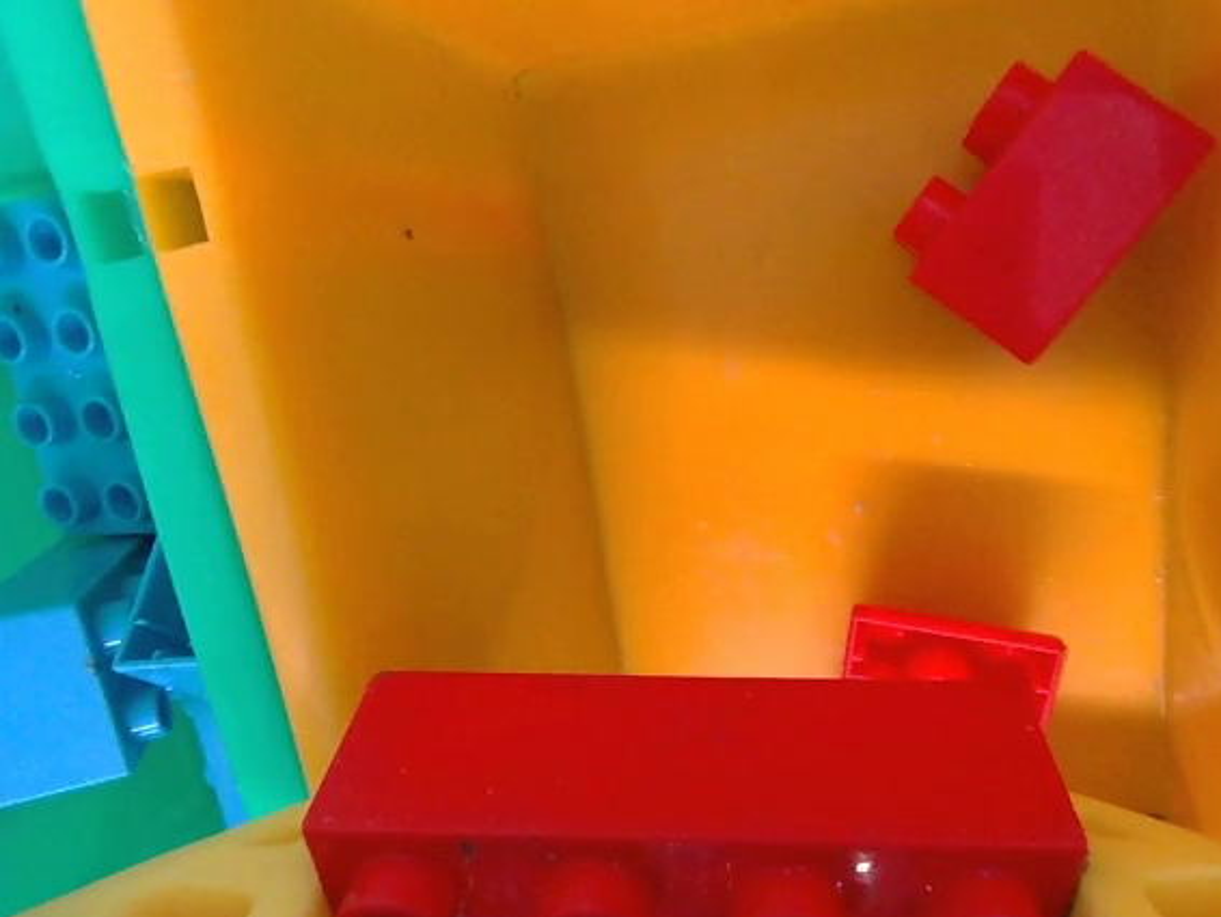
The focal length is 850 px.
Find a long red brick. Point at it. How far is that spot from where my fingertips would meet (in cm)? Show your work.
Where the fingertips would meet: at (693, 840), depth ≈ 9.3 cm
Long red brick: at (691, 831), depth ≈ 6.5 cm
Ahead = object depth - fingertip depth = 6.5 - 9.3 = -2.8 cm
Right of the fingertips ≈ -0.1 cm
Down from the fingertips ≈ -1.1 cm
Distance = √(ahead² + right² + down²) = √((-2.8)² + (-0.1)² + (-1.1)²) = 3.0 cm
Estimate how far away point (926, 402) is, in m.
0.143
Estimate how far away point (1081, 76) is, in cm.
10.0
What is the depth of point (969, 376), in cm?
14.0
